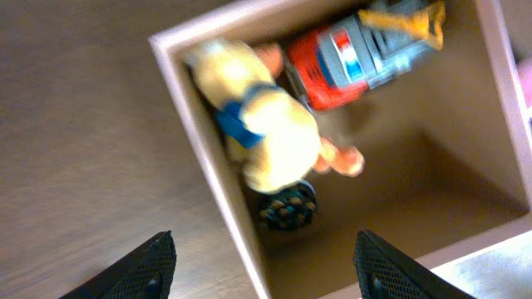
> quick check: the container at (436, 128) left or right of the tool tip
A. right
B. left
A. right
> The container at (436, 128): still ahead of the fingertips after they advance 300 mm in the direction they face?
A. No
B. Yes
A. No
